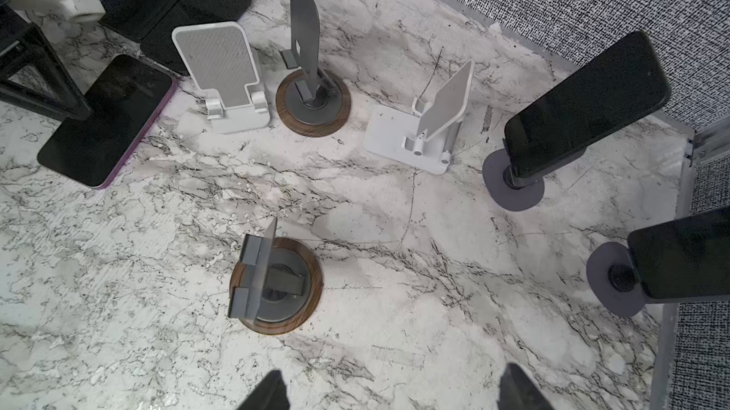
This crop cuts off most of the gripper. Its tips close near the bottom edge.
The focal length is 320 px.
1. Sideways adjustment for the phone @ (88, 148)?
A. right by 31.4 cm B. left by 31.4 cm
B.
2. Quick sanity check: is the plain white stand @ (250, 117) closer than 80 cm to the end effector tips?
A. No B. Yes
B.
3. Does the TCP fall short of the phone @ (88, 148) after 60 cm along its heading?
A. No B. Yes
A.
